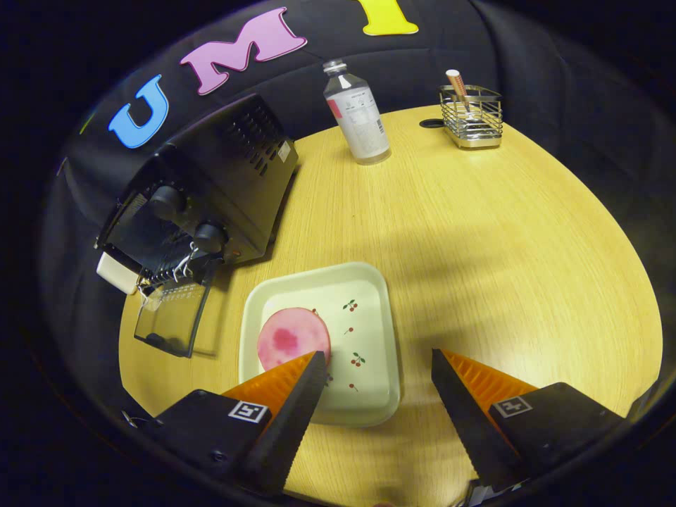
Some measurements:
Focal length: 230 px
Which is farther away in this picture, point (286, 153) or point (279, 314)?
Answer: Point (286, 153)
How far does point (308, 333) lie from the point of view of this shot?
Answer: 0.193 meters
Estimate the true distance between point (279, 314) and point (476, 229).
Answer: 0.211 meters
